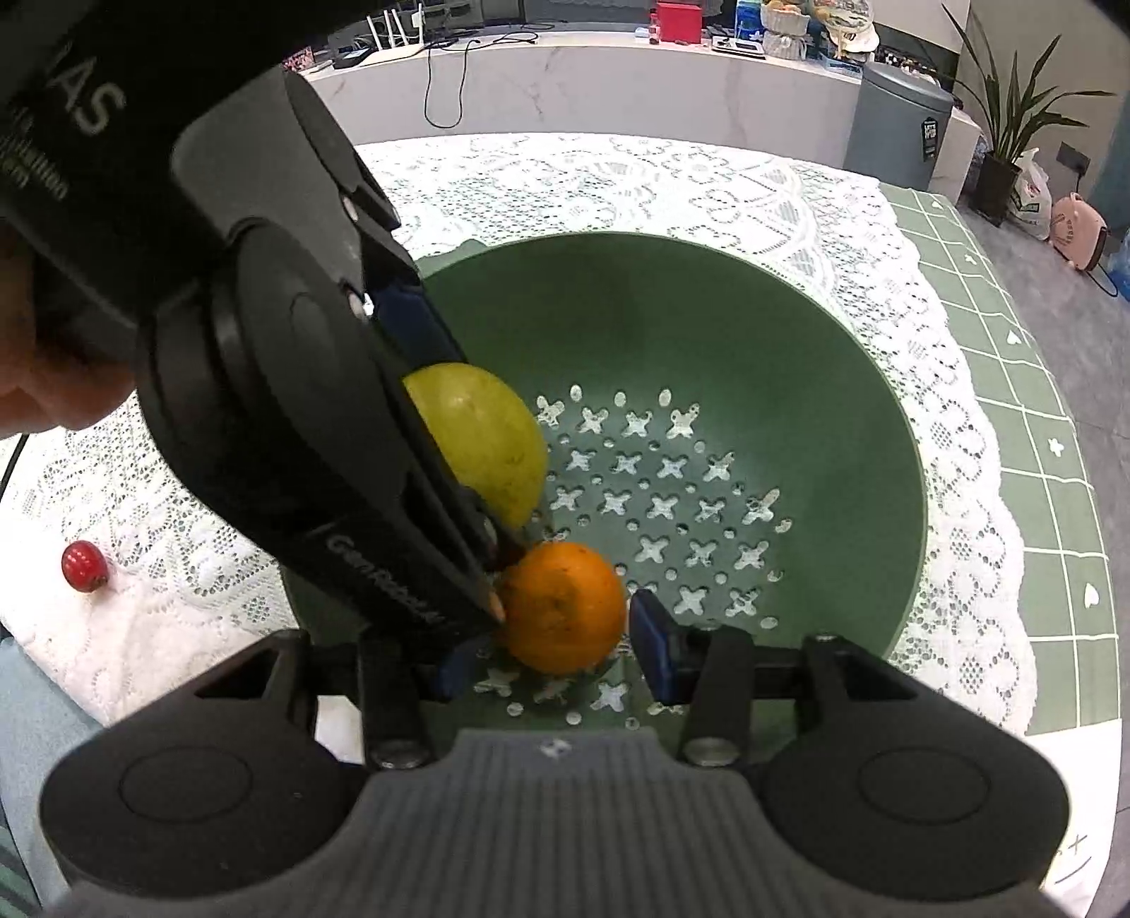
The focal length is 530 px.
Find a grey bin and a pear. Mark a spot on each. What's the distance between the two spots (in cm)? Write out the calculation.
Grey bin: pixel (897, 121), depth ≈ 84.1 cm
Pear: pixel (484, 438), depth ≈ 16.1 cm
Difference in the image plane ≈ 116.9 cm
Depth difference = 84.1 − 16.1 = 68.0 cm
Straight-line distance = √(difference in the image plane² + depth difference²) = √(116.9² + 68.0²) = 135.2 cm
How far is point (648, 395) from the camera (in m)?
0.24
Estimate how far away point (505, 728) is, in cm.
17.6
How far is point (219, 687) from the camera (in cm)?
6.7
